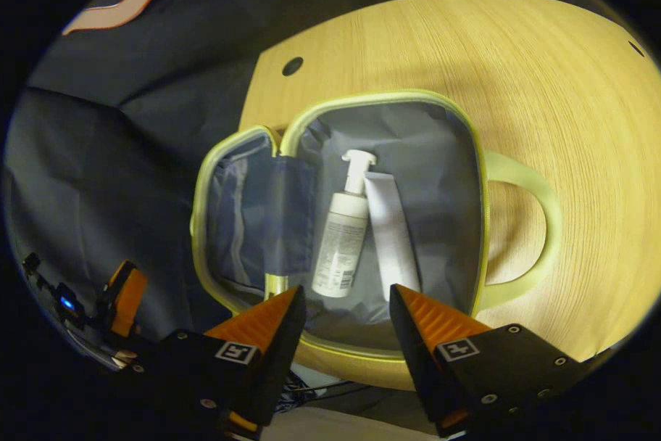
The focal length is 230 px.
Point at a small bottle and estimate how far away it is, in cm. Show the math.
Location: (348, 213)
Opposite edges: (326, 218), (365, 229)
Size in pixels = √((365 - 326)² + (229 - 218)²) = 41 px
Physical size ≈ 4.3 cm
Distance = focal length · physical size / size in pixels = 230 · 4.3 / 41 = 24.1 cm
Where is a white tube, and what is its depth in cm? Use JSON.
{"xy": [386, 211], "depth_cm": 22.7}
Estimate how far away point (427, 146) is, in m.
0.233
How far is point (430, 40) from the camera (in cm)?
27.5
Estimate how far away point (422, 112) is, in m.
0.209
